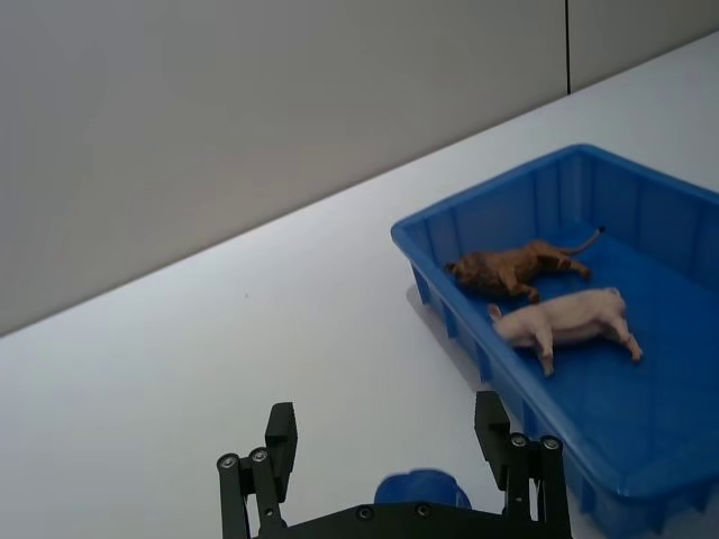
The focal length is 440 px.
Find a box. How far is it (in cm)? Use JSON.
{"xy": [494, 202], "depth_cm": 34.1}
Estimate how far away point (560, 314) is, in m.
0.27
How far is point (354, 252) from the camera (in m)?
0.44
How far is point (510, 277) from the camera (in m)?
0.32
